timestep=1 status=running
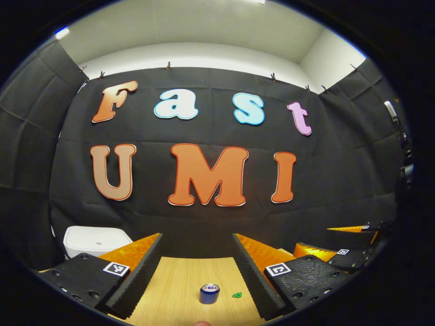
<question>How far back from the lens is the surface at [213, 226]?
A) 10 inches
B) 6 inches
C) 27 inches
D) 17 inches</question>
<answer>C)</answer>
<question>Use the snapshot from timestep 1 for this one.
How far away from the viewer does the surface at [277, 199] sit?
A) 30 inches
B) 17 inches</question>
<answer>A)</answer>
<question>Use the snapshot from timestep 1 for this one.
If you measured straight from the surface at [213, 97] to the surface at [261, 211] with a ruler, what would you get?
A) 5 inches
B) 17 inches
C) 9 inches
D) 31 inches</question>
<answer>D)</answer>
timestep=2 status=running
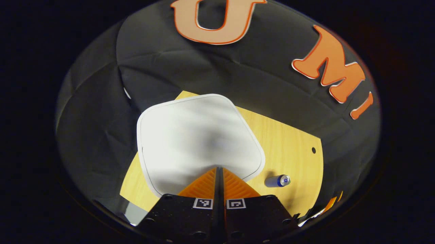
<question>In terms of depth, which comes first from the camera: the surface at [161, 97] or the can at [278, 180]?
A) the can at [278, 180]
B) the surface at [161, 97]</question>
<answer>A)</answer>
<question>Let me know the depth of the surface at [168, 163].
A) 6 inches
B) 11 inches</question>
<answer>A)</answer>
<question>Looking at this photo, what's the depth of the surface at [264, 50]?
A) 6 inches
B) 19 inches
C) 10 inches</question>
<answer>C)</answer>
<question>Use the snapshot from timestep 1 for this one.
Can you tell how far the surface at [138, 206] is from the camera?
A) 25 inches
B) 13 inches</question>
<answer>A)</answer>
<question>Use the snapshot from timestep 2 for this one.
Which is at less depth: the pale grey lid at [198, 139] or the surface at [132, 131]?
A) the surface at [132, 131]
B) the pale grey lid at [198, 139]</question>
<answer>B)</answer>
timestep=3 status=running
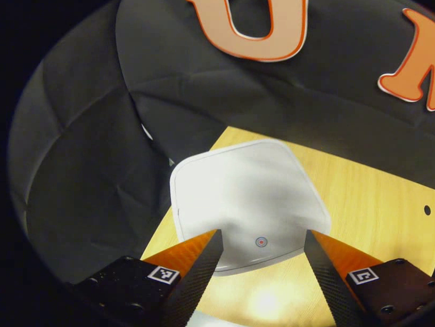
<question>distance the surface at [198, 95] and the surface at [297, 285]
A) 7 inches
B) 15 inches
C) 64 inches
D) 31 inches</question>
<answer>D)</answer>
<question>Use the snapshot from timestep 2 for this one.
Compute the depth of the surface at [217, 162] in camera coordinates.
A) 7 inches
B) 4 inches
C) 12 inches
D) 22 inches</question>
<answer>A)</answer>
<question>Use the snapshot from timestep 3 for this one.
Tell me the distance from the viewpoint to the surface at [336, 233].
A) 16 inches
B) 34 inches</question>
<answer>A)</answer>
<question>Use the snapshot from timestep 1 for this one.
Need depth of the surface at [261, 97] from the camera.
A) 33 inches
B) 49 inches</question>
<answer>A)</answer>
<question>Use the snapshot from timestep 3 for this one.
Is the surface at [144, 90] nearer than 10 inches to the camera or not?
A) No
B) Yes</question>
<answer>A)</answer>
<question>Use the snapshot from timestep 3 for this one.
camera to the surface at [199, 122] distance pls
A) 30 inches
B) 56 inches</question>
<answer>A)</answer>
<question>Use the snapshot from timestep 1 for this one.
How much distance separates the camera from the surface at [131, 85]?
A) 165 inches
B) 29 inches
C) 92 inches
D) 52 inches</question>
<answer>B)</answer>
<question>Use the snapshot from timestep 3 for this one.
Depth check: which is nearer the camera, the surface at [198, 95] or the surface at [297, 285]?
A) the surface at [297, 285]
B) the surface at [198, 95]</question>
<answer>A)</answer>
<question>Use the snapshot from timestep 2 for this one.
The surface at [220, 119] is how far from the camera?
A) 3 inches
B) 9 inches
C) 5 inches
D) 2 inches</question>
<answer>B)</answer>
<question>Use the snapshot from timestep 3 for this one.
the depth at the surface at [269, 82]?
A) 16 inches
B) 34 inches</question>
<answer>A)</answer>
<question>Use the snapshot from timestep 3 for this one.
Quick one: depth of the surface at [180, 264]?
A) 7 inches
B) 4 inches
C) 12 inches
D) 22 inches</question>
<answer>B)</answer>
